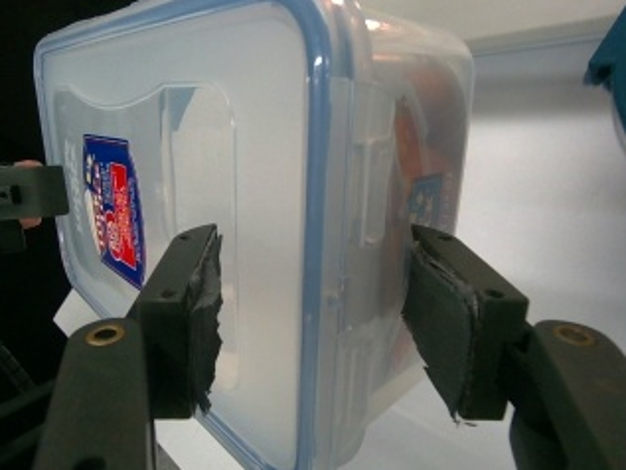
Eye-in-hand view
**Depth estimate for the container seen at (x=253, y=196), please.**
3.8 in, roughly.

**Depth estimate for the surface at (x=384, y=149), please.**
3.4 in, roughly.

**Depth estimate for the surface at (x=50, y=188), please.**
7.4 in, roughly.

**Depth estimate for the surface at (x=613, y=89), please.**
5.3 in, roughly.

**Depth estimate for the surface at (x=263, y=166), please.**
3.7 in, roughly.

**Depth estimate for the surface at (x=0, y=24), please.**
35.5 in, roughly.

